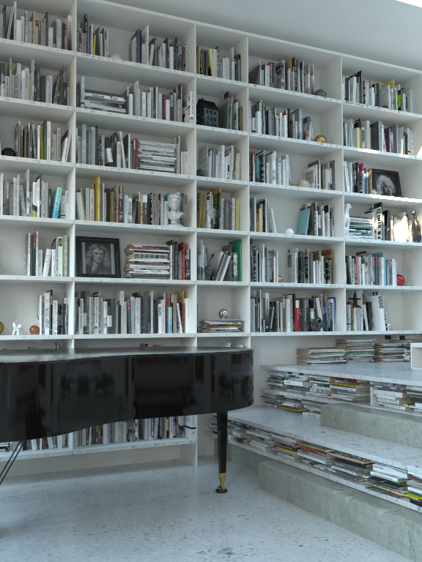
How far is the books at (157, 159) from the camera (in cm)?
464.8
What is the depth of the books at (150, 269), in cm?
458.0
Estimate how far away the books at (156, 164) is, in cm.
464.4
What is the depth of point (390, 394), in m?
3.772
